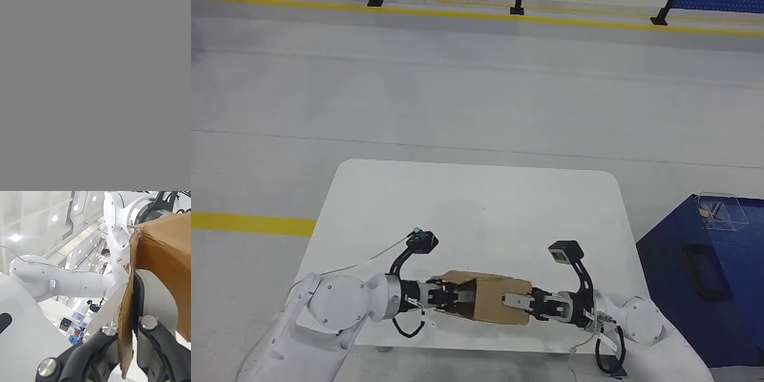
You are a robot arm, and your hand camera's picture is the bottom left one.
Operator: Tell me the distance between the camera and the point at (188, 374). Use m.
Robot: 0.060
Operator: What distance separates the point at (13, 314) from the point at (79, 379) (m)?
Robot: 0.316
Operator: Please tell me whether the point at (13, 209) or the point at (82, 198) is farther from the camera.
Robot: point at (82, 198)
Operator: Estimate depth: the point at (79, 379). Use m.
Robot: 0.067
Operator: Tell me the distance between the camera and the point at (117, 301). Use m.
Robot: 0.106
Operator: Tell me the distance from the viewpoint to the point at (13, 314). Use m.
Robot: 0.347
